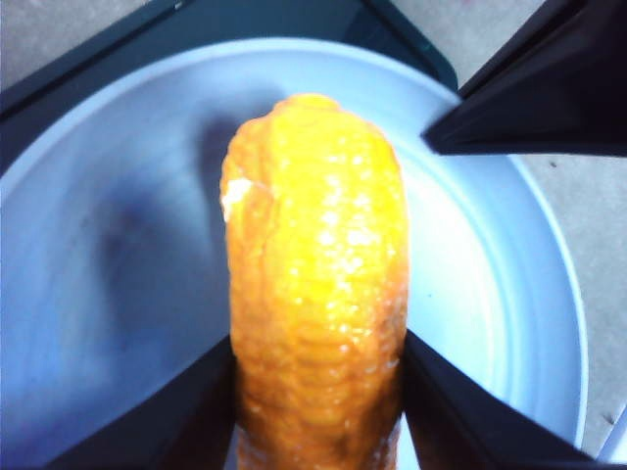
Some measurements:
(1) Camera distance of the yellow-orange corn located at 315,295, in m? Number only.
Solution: 0.090
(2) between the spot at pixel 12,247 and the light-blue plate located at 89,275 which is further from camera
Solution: light-blue plate located at 89,275
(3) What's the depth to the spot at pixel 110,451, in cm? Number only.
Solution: 7.1
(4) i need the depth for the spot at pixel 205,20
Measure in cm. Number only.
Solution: 27.4
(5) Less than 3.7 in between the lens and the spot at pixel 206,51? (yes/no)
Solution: no
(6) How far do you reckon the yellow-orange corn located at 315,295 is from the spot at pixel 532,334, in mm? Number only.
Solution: 131
